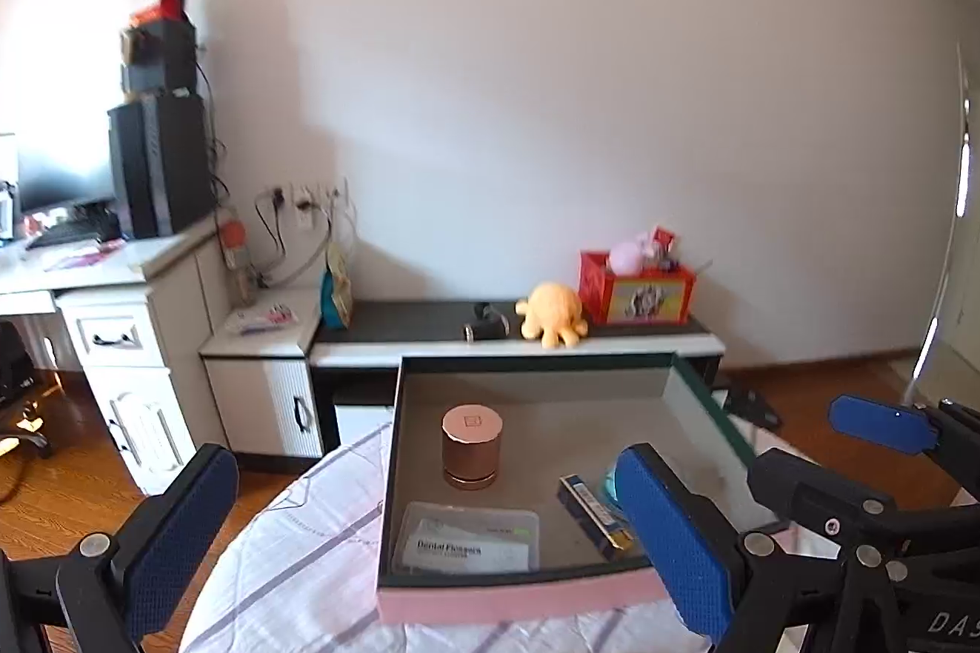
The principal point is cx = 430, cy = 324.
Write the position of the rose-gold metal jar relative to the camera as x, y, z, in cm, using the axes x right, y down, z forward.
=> (3.7, 8.5, 33.5)
